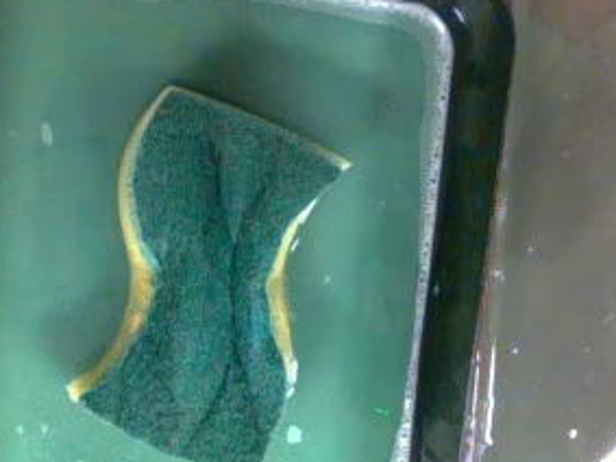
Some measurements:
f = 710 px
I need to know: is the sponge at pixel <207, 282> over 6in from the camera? Yes.
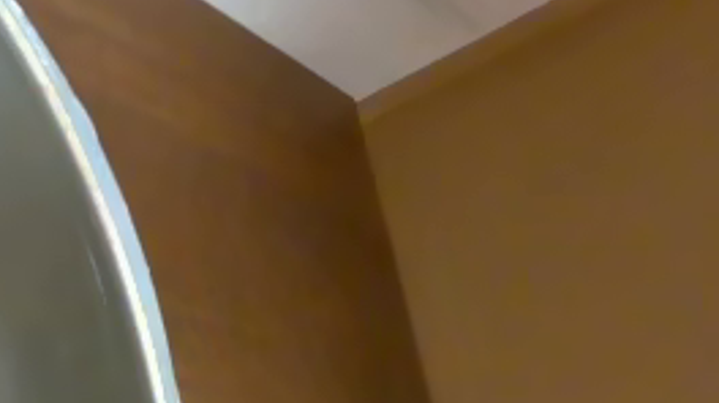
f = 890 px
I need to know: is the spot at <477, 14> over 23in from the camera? Yes.
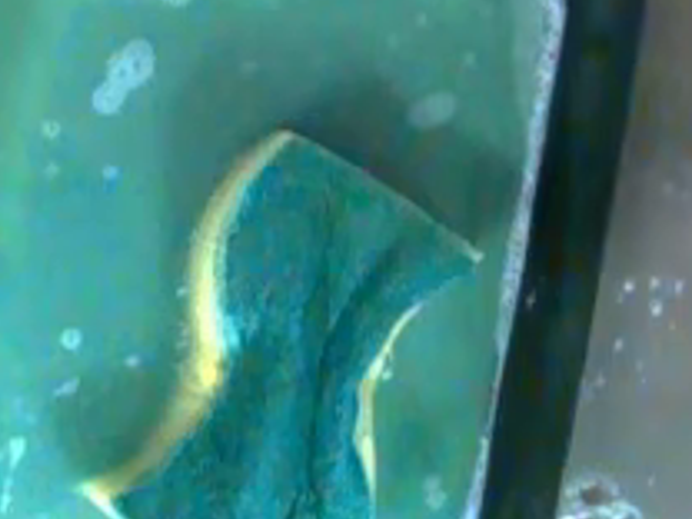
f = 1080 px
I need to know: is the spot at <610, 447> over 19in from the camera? No.
